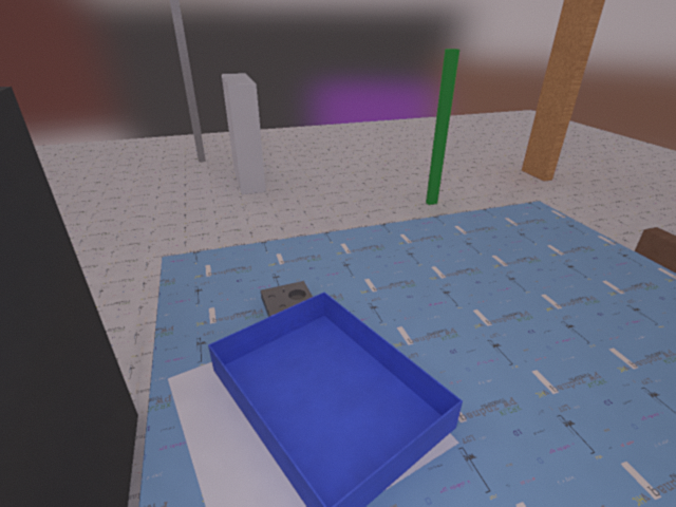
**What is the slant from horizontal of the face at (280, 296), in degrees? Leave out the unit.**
1

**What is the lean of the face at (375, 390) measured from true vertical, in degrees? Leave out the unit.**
90

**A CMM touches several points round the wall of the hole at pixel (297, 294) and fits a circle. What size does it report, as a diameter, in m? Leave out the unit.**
0.042

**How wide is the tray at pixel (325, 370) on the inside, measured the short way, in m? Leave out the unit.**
0.263

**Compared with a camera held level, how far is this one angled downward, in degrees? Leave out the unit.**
31

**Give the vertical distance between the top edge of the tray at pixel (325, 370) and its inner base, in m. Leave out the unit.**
0.065

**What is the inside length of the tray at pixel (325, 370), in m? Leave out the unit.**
0.363

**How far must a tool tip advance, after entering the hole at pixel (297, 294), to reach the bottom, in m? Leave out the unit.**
0.017

